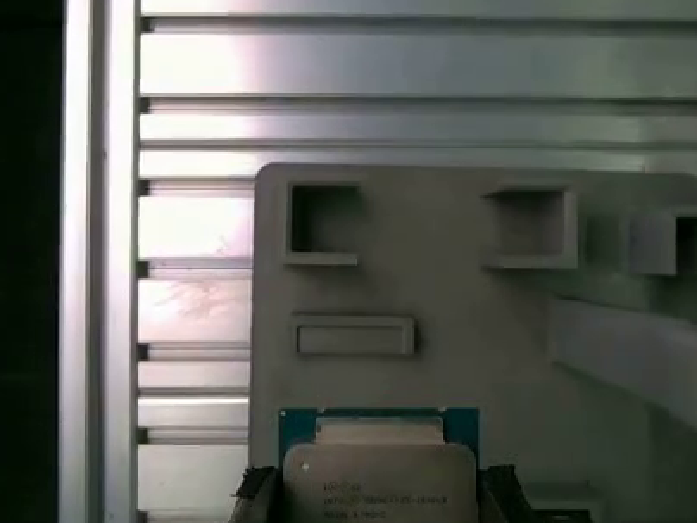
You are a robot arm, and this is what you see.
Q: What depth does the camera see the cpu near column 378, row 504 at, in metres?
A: 0.153
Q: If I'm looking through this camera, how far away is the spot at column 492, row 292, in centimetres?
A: 32.8
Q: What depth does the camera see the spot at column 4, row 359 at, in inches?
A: 44.5
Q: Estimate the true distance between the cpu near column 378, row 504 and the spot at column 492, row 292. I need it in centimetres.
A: 19.0
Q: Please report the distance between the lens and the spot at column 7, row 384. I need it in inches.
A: 44.5
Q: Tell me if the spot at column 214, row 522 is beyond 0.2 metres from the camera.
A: Yes.
